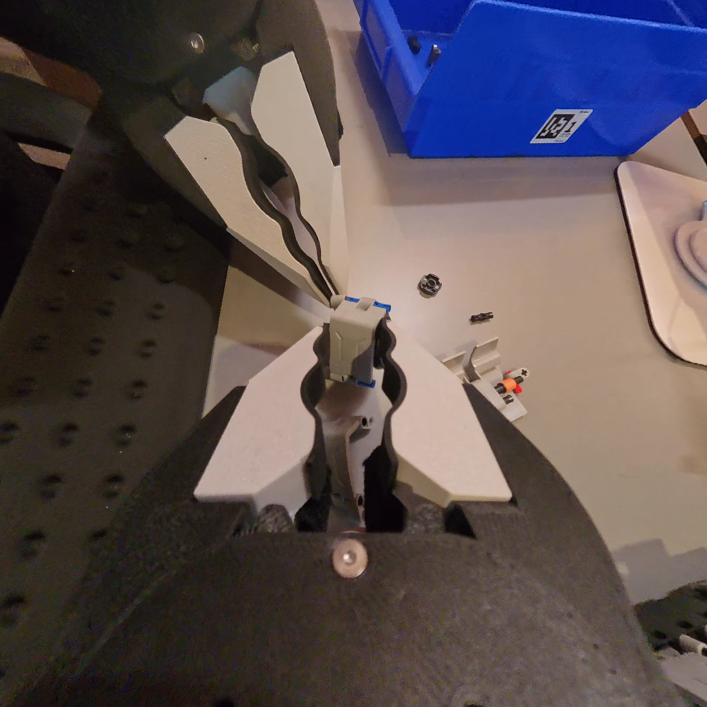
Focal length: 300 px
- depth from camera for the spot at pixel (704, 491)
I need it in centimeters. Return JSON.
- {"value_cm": 20.4}
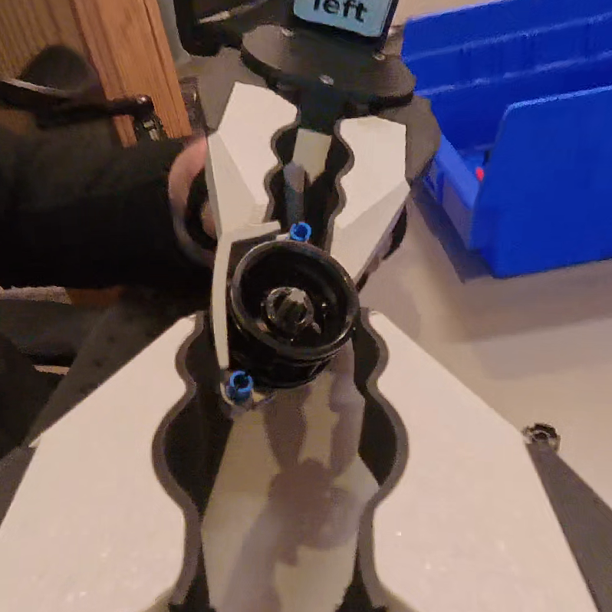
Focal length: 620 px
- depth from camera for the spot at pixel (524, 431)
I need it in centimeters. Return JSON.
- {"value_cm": 26.9}
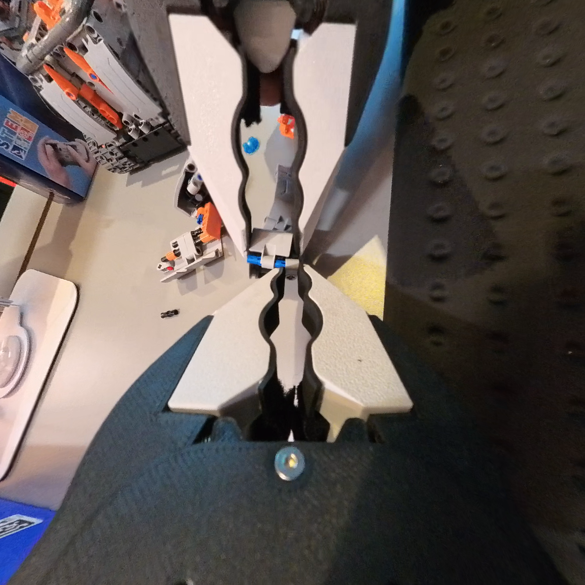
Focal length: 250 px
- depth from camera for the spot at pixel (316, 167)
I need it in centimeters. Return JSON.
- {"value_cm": 11.9}
